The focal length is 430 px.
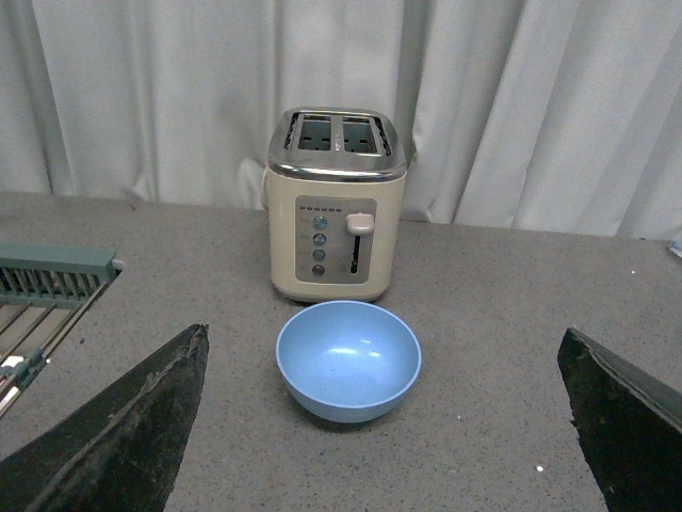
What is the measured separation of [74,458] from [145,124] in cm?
71.3

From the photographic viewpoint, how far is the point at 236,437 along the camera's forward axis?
0.368m

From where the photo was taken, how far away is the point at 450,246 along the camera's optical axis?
2.201ft

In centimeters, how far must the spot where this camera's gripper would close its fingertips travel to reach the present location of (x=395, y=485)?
29.3

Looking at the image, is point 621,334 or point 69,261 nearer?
point 621,334

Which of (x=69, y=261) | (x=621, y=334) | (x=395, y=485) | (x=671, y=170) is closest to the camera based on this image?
(x=395, y=485)

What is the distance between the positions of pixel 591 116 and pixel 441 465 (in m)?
0.538

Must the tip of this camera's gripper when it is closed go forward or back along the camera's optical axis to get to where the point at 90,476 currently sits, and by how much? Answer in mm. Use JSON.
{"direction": "back", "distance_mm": 41}

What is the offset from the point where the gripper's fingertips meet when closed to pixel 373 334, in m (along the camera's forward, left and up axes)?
(0.345, -0.024, -0.057)

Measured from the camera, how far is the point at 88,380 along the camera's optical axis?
412 mm

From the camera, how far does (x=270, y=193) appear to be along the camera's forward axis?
0.450 m

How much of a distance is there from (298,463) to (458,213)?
1.629 ft

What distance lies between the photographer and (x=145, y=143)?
27.15 inches

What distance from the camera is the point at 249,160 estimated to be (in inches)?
27.49

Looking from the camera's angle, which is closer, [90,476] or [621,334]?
[90,476]

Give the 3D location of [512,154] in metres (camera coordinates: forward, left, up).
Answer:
(0.642, -0.259, 0.164)

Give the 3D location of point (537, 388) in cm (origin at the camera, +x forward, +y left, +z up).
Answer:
(43.7, -20.4, -13.1)

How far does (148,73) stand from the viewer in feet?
2.061

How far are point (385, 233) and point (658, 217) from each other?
1.790 feet

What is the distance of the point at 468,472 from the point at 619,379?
323 millimetres

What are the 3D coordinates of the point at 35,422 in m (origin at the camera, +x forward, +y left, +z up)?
(0.371, 0.269, -0.142)

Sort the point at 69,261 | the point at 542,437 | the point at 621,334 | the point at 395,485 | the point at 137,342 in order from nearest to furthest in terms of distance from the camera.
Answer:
the point at 395,485
the point at 542,437
the point at 137,342
the point at 621,334
the point at 69,261

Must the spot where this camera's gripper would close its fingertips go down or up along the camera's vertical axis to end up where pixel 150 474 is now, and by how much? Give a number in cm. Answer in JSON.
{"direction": "down", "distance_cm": 2.0}

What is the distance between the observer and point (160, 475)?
0.079 metres

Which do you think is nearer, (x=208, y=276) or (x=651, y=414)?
(x=651, y=414)

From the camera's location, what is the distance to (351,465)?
1.164 ft

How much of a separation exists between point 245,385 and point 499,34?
1.800ft
